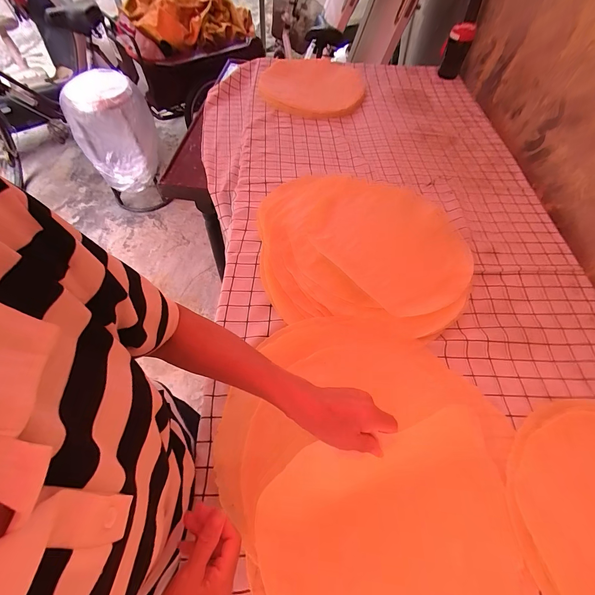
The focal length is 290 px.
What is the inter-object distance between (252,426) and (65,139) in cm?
201.8

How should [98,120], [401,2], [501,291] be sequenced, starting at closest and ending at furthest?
1. [501,291]
2. [401,2]
3. [98,120]

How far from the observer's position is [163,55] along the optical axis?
5.291 feet

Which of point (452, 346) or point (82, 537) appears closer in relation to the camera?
point (82, 537)

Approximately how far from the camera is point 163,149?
2.089m

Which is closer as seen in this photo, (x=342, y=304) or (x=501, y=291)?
(x=342, y=304)

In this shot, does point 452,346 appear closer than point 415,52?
Yes

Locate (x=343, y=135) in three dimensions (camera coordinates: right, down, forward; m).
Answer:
(0.144, -0.510, 0.919)

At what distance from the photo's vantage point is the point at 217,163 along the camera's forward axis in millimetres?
851

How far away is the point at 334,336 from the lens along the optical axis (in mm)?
531

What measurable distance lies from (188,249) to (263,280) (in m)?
1.183

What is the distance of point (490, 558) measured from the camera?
379mm

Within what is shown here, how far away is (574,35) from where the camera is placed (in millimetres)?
793

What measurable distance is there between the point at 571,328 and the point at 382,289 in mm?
382

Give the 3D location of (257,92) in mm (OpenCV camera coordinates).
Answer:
(-147, -745, 1065)

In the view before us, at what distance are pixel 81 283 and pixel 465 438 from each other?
541 millimetres

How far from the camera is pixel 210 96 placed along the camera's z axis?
1032 mm

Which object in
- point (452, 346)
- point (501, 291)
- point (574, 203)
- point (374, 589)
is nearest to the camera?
point (374, 589)

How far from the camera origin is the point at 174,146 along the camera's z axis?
2076 millimetres

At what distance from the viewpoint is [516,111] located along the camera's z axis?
0.975 meters

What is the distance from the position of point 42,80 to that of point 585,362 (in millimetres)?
2907

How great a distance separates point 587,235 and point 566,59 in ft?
1.649

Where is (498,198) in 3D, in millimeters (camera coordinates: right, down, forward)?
(527, -259, 767)
